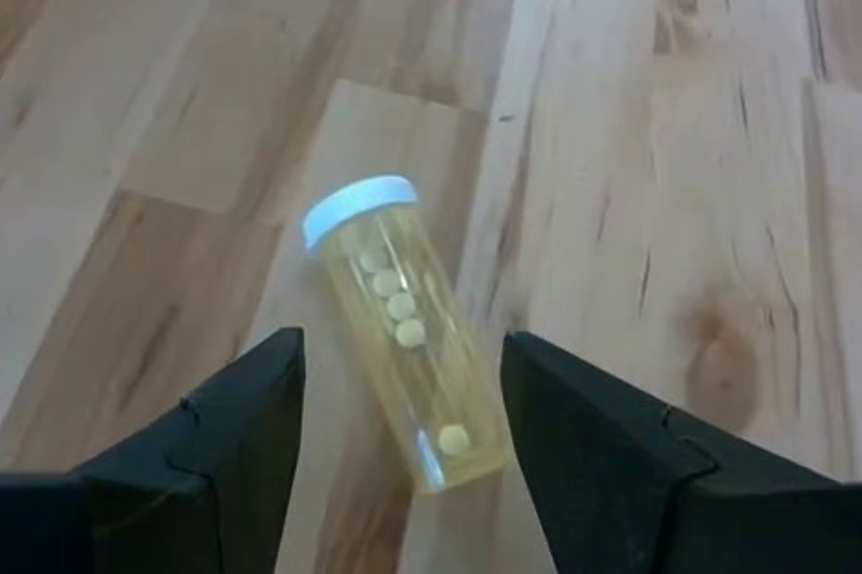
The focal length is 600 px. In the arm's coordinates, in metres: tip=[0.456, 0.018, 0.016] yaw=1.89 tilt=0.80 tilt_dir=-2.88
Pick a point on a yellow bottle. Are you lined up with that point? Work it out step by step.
Yellow bottle: at (409, 328)
Spot straight below the gripper: (401, 388)
Gap right in the image ~ 0.002 m
Gap up in the image ~ 0.013 m
Image right, in the arm's axes = (cos(yaw), sin(yaw)) = (cos(1.89), sin(1.89)) = (-0.314, 0.949)
Image up, in the arm's axes = (-sin(yaw), cos(yaw)) = (-0.949, -0.314)
Move = gap right * image right + gap up * image up = 0.002 * (-0.314, 0.949) + 0.013 * (-0.949, -0.314) = (-0.013, -0.002) m
Target = tip + move = (0.456, 0.018) + (-0.013, -0.002) = (0.443, 0.016) m
Length of the move = sqrt((-0.013)**2 + (-0.002)**2) = 0.013 m
Lined up (within 0.02 m)? 0.013 < 0.02, so yes
